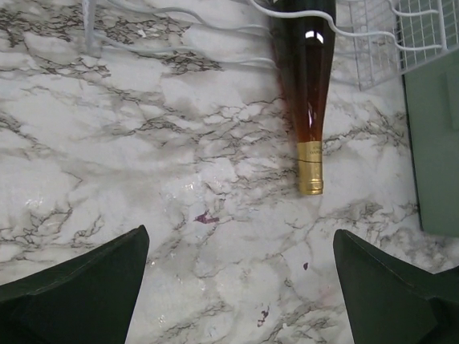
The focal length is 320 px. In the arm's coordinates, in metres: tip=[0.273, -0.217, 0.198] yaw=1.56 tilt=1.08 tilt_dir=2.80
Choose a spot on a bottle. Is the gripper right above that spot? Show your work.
Bottle: at (304, 40)
Spot straight below the gripper: (150, 234)
Offset right in the image ≈ 0.140 m
Offset up in the image ≈ 0.211 m
Image right, in the arm's axes = (cos(yaw), sin(yaw)) = (cos(1.56), sin(1.56)) = (0.011, 1.000)
Image up, in the arm's axes = (-sin(yaw), cos(yaw)) = (-1.000, 0.011)
Move = offset right × image right + offset up × image up = 0.140 × (0.011, 1.000) + 0.211 × (-1.000, 0.011) = (-0.209, 0.142) m
Target = tip + move = (0.273, -0.217) + (-0.209, 0.142) = (0.064, -0.075) m
Length of the move = √((-0.209)² + 0.142²) = 0.253 m
Lined up (within 0.02 m)? 0.253 ≥ 0.02, so no
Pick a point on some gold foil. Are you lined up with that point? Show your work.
Gold foil: at (310, 150)
Spot straight below the gripper: (150, 234)
Offset right in the image ≈ 0.166 m
Offset up in the image ≈ 0.097 m
Image right, in the arm's axes = (cos(yaw), sin(yaw)) = (cos(1.56), sin(1.56)) = (0.011, 1.000)
Image up, in the arm's axes = (-sin(yaw), cos(yaw)) = (-1.000, 0.011)
Move = offset right × image right + offset up × image up = 0.166 × (0.011, 1.000) + 0.097 × (-1.000, 0.011) = (-0.095, 0.167) m
Target = tip + move = (0.273, -0.217) + (-0.095, 0.167) = (0.178, -0.050) m
Length of the move = √((-0.095)² + 0.167²) = 0.192 m
Lined up (within 0.02 m)? 0.192 ≥ 0.02, so no
